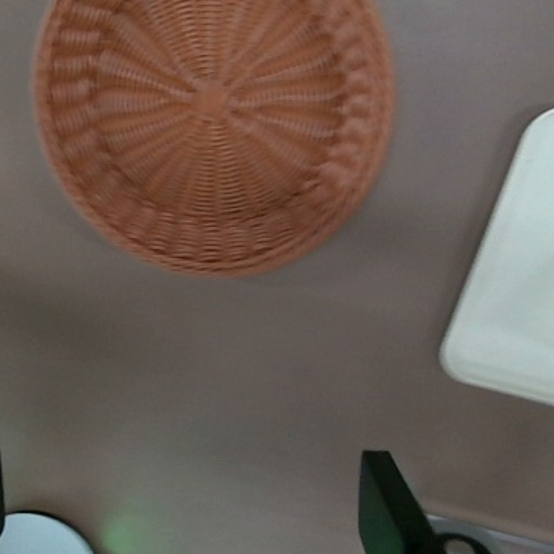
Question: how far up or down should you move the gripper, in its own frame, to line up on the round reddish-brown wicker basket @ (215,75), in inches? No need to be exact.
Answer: 6 in up

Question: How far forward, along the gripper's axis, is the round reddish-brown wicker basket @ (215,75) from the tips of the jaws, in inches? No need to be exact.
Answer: roughly 15 in

